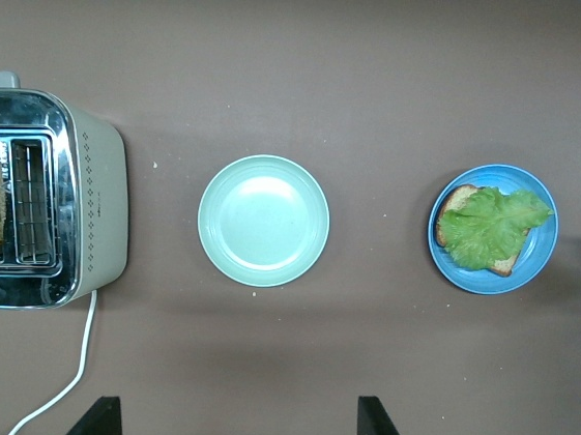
The range from the camera to the toaster is 474 mm.
In this image, the depth of the ruffled lettuce leaf is roughly 592 mm.
Relative to the camera, the mint-green plate near [263, 220] sits at a depth of 622 mm.
Side to side, the width of the blue plate near [543, 253] is about 198 mm.
